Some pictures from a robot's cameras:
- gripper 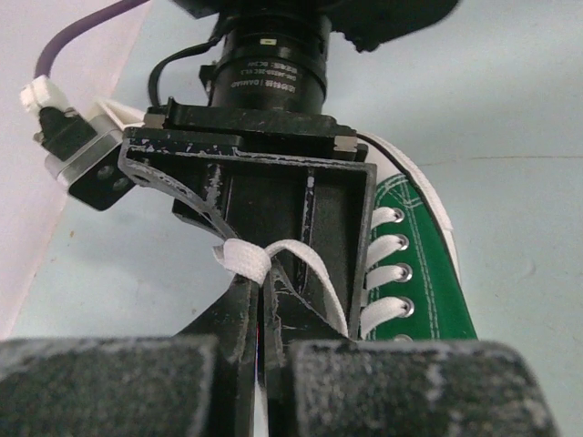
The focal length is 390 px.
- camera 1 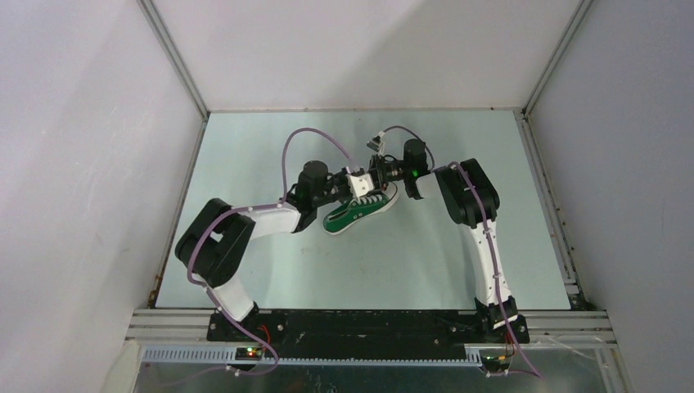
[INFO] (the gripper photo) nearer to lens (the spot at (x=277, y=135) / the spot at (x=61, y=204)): spot at (x=277, y=135)
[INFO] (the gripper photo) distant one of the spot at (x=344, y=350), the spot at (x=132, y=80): spot at (x=132, y=80)
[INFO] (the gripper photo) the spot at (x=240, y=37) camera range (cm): 18.4
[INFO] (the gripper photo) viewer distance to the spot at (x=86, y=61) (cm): 45.3
